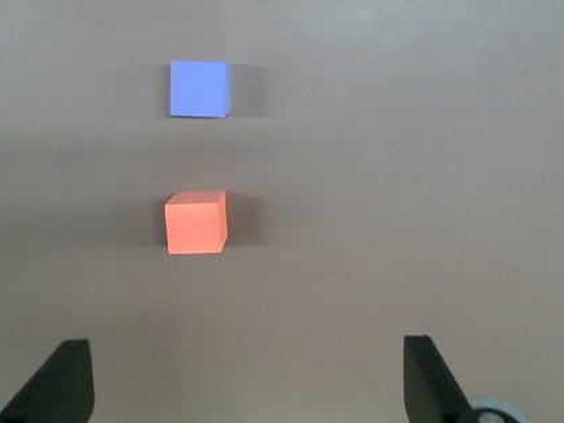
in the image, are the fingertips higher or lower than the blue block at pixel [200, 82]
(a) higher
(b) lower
b
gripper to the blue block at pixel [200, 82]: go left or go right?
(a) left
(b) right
a
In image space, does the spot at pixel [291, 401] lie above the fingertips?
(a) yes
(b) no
b
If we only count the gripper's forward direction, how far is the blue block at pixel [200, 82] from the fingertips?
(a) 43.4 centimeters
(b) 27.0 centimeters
a
